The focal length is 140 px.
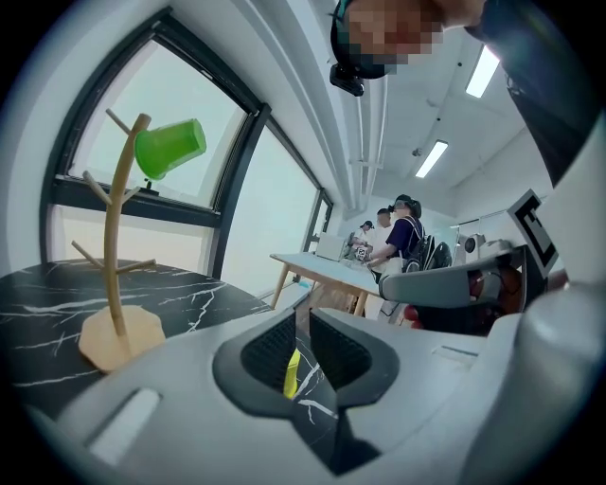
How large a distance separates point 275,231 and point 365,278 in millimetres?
1026

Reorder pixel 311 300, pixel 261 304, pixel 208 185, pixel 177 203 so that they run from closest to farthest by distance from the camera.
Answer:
1. pixel 261 304
2. pixel 177 203
3. pixel 208 185
4. pixel 311 300

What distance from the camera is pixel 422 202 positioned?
3.27 metres

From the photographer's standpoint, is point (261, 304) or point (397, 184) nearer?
point (261, 304)

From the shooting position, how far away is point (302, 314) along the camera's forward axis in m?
1.72

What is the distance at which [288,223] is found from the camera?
5.840ft

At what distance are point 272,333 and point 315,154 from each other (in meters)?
1.64

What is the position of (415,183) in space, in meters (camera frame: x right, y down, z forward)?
(3.261, -1.606, 3.347)

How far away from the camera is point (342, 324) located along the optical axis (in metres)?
0.08

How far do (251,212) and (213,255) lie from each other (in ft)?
1.56

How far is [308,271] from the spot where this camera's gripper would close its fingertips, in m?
0.84

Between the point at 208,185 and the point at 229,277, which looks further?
the point at 229,277

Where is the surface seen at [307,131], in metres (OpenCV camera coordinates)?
(0.044, -0.905, 1.036)

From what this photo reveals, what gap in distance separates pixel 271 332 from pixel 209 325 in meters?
0.27

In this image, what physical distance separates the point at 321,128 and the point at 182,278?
1.50 meters

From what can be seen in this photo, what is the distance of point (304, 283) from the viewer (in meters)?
2.53

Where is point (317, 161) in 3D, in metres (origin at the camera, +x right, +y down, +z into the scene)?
(0.181, -0.895, 1.532)

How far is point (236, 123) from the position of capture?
0.76m

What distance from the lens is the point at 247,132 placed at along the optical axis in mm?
796

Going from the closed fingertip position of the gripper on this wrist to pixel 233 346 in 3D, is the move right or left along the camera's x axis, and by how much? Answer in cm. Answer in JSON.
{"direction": "left", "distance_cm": 4.2}

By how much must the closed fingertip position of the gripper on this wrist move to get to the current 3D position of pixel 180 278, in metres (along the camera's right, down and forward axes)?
(-0.388, 0.072, 0.251)

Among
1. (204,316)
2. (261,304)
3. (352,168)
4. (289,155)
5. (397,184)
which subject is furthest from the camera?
(397,184)

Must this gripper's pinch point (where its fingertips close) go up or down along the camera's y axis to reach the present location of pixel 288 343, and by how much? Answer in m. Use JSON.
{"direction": "down", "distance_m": 0.026}

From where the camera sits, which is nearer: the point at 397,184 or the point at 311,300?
the point at 311,300

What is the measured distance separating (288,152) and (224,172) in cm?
82.3

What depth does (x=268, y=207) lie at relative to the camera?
133.7 centimetres

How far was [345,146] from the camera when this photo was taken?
1.44 meters
